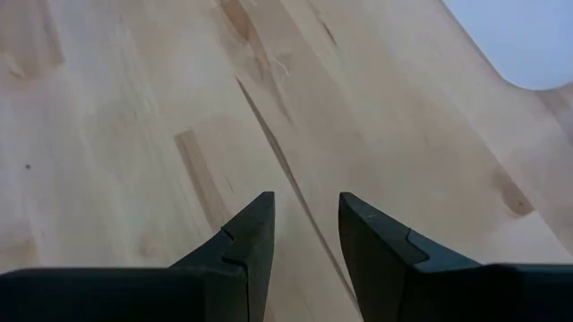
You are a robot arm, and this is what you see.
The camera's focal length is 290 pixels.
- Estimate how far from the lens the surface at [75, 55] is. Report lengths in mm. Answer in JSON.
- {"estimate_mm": 176}
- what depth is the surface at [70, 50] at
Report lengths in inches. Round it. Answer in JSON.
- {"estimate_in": 7}
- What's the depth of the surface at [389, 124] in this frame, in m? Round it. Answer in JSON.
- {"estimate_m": 0.14}
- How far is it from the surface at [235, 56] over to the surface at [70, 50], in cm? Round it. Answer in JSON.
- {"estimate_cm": 11}
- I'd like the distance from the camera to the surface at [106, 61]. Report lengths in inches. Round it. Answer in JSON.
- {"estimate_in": 7}
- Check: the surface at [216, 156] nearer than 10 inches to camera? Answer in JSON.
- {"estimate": true}
